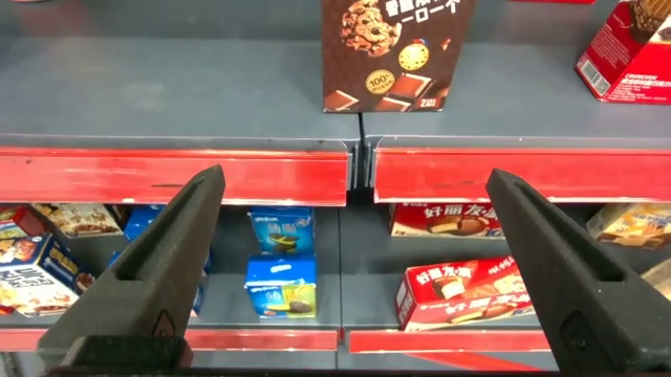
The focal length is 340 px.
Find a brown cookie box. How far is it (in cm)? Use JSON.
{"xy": [393, 52], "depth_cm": 21.7}
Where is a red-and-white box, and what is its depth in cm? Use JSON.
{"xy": [634, 47], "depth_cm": 23.6}
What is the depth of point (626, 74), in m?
0.246
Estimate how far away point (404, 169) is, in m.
0.242
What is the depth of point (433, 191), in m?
0.252
